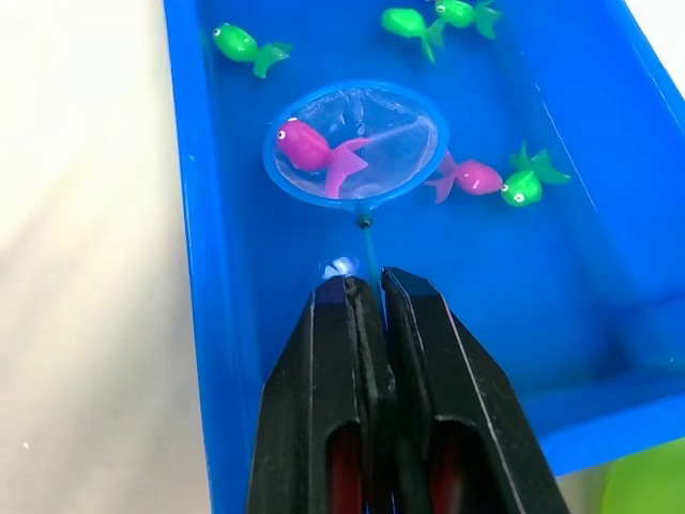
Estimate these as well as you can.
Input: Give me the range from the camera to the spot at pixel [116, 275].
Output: Close to 19.1 centimetres.
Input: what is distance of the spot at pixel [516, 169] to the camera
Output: Roughly 21.5 centimetres from the viewpoint.
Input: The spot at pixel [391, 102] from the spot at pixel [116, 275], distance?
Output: About 14.6 centimetres apart.
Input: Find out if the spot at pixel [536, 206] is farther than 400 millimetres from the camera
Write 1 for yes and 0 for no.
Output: 0
